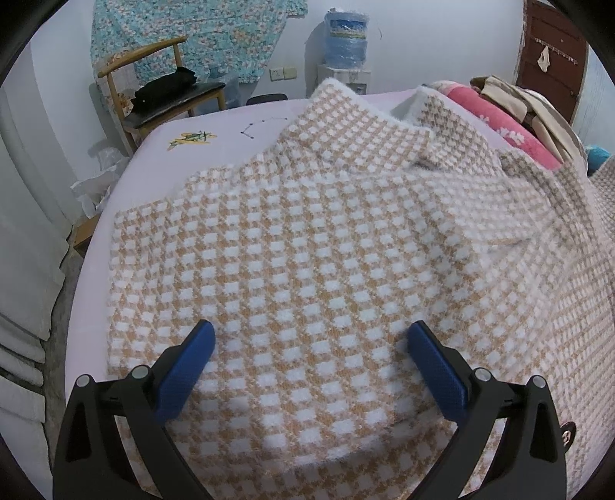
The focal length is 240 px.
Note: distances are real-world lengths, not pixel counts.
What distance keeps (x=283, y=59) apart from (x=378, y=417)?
166.1 cm

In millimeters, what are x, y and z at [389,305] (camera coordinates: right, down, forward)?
(44, 25, 119)

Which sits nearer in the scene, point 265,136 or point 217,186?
point 217,186

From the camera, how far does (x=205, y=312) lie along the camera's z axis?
0.12m

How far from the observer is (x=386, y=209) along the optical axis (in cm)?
15.0

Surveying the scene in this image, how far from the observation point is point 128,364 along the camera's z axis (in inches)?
3.70

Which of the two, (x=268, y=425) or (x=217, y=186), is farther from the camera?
(x=217, y=186)

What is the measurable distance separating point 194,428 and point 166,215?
0.13 m

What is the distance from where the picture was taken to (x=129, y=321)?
0.11 m

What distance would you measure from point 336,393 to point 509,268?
12.7 centimetres

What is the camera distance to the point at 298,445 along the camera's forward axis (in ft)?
0.27

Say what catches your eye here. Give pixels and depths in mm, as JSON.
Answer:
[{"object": "spread checked sweater", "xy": [308, 250], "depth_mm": 139}, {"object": "lilac-sheeted bed", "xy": [127, 200], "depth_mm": 189}]

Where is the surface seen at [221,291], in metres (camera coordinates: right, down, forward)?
(-0.047, 0.018, 0.124)

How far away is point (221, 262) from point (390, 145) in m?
0.17

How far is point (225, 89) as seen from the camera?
101.5 cm

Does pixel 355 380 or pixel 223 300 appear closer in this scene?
pixel 355 380

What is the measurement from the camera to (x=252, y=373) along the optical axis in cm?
10.0

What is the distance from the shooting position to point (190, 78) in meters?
0.70
